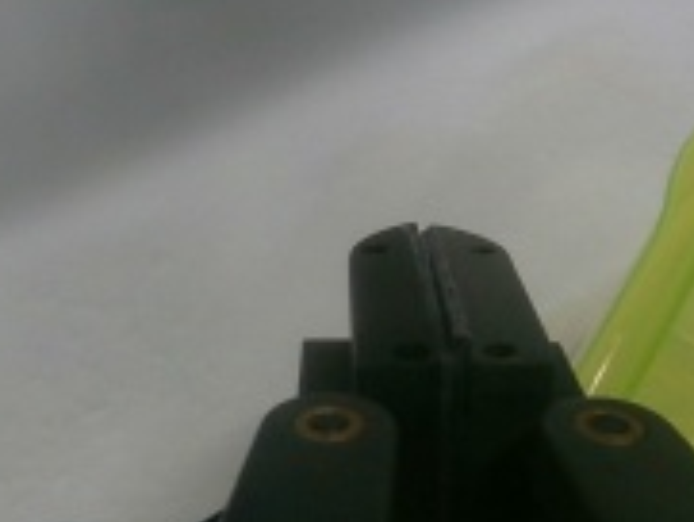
Query: Say which is nearer to the lens: the spot at x=347, y=427 or the spot at x=55, y=151.
Result: the spot at x=347, y=427
Query: Guess how far the spot at x=343, y=220 is from the lens. Answer in millimetres.
Result: 144 mm
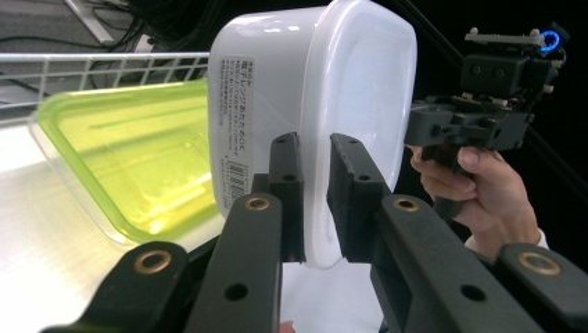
Query: Say which is nearer to the lens: the spot at x=336, y=15 or the spot at x=241, y=232.
Result: the spot at x=241, y=232
Query: Guess how far the spot at x=567, y=143 is from the lens. Answer in millimetres.
Result: 969 mm
